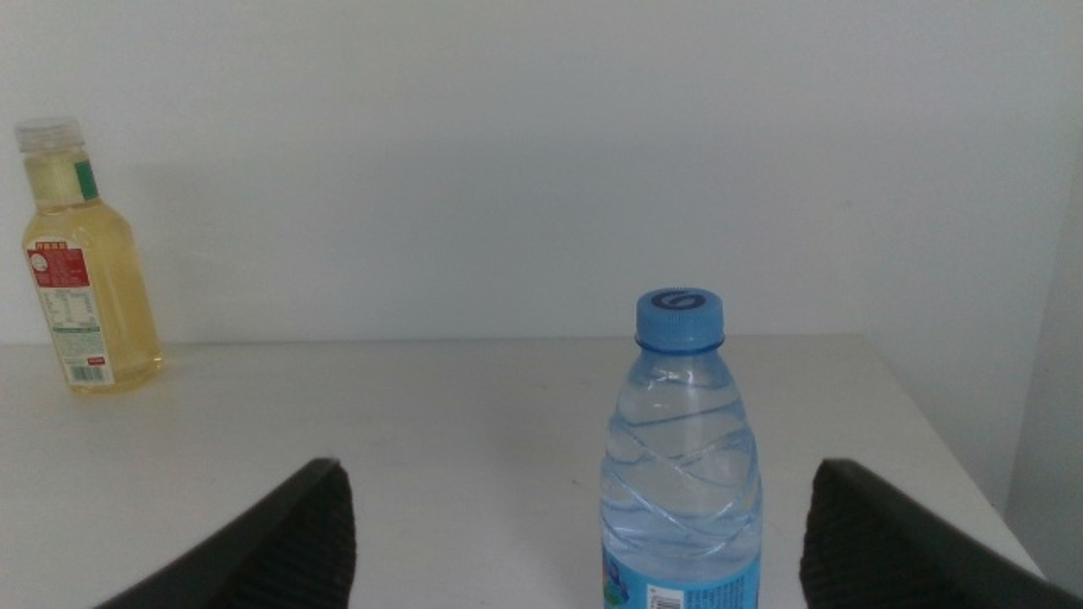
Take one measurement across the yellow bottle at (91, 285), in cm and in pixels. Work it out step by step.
Actual span ~ 20.7 cm
Endpoints: (40, 122), (124, 390)
Span in pixels = sqrt((124 - 40)**2 + (390 - 122)**2) = 281 px
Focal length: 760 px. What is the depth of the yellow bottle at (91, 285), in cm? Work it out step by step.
Depth = focal length * actual span / span in pixels = 760 * 20.7 / 281 = 56.0 cm
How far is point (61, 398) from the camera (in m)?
0.607
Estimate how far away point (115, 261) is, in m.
0.580
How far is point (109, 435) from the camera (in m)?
0.549
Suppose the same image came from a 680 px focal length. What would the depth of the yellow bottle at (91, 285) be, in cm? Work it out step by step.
Depth = focal length * actual span / span in pixels = 680 * 20.7 / 281 = 50.1 cm
